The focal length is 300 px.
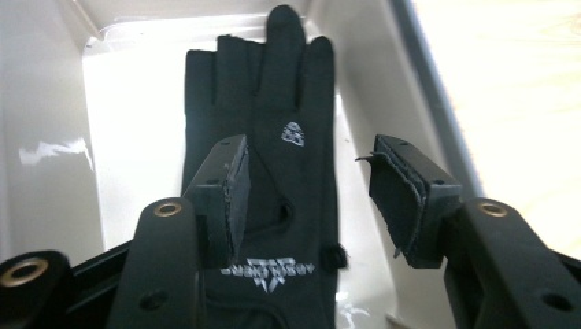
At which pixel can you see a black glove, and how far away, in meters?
(267, 136), 0.193 meters

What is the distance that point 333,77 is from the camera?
0.709 feet

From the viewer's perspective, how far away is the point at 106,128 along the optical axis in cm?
18.5

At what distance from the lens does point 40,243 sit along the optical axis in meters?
0.136

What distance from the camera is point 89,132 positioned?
182 millimetres

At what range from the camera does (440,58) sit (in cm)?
26.1

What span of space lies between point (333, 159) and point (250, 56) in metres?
0.095

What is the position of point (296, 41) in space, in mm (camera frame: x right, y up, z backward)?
(6, 91, -220)

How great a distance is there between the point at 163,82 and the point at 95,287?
16.5cm

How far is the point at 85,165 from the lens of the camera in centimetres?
17.4

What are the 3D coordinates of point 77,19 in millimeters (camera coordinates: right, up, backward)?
(-134, 91, -186)

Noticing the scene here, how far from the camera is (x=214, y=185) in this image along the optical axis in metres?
0.078

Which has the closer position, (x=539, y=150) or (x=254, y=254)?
(x=254, y=254)

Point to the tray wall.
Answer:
[41, 136]

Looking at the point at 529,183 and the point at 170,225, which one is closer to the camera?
the point at 170,225

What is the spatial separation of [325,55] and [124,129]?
0.482 feet

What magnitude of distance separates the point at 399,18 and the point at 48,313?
0.177m

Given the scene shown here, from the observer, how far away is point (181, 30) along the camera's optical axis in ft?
0.699

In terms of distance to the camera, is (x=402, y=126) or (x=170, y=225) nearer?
(x=170, y=225)
